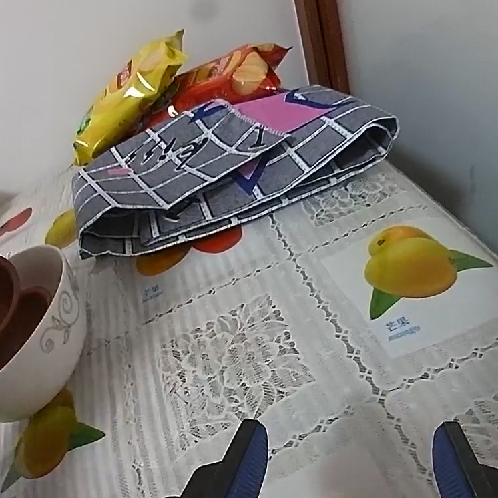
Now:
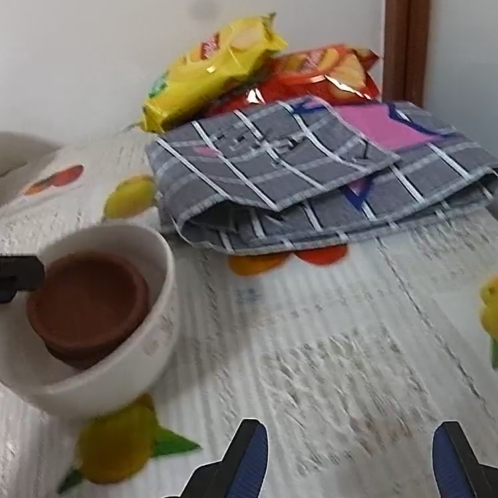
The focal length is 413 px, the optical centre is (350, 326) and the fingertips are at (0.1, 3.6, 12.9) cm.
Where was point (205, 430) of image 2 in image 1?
[110, 418]
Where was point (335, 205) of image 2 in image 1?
[228, 194]
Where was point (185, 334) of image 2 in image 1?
[98, 336]
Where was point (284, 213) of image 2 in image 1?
[177, 210]
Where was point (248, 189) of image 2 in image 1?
[146, 196]
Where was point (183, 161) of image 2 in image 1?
[91, 183]
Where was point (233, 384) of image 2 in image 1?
[135, 374]
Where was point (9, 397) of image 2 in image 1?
out of view
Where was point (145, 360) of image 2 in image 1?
[45, 358]
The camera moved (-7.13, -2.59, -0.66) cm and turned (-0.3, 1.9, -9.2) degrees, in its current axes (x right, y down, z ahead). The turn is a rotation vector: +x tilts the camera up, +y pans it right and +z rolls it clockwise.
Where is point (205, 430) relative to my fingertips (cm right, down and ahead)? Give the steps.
Match in image 1: (110, 418)
Lens distortion: too large to triangulate
Depth ≈ 19.8 cm
Right of the camera ≈ -7.4 cm
Down from the camera ≈ 5.3 cm
Offset = (right, down, depth) - fingertips = (-7.4, 5.3, 19.8) - (0.1, 3.6, 12.9) = (-7.5, 1.7, 6.9) cm
Between the fingers? no
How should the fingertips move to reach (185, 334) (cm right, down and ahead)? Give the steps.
Match in image 1: (98, 336)
Lens distortion: too large to triangulate
Depth ≈ 23.8 cm
Right of the camera ≈ -10.1 cm
Down from the camera ≈ 0.5 cm
Offset = (right, down, depth) - fingertips = (-10.1, 0.5, 23.8) - (0.1, 3.6, 12.9) = (-10.2, -3.1, 10.9) cm
Between the fingers? no
